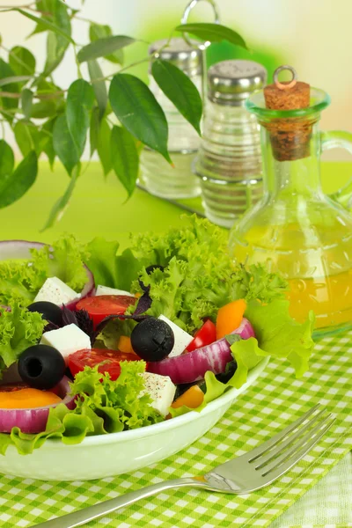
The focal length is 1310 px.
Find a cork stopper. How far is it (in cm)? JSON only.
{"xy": [289, 128], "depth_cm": 67.2}
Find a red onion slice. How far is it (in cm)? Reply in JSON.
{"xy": [200, 359], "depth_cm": 57.5}
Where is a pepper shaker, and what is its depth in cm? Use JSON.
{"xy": [230, 143], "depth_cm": 81.6}
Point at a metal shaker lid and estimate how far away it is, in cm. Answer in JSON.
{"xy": [234, 81], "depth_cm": 79.5}
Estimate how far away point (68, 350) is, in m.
0.581
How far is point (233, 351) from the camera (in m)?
0.568
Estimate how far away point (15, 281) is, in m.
0.647
